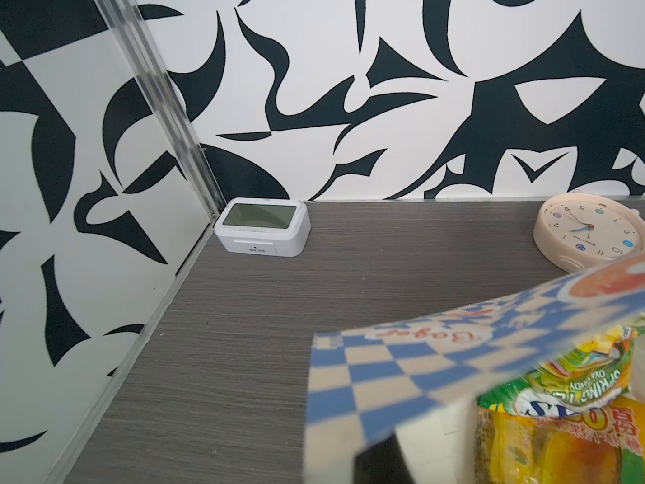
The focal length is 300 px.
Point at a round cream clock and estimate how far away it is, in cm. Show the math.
Pixel: (587, 229)
Opposite edges: (536, 243), (637, 211)
Apparent size = sqrt((637 - 536)**2 + (243 - 211)**2) = 106 px
Real size ~ 13.8 cm
Distance from the camera = focal length * real size / apparent size = 300 * 13.8 / 106 = 39.1 cm
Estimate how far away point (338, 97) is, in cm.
47.5
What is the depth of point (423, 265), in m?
0.43
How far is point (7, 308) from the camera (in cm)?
30.7
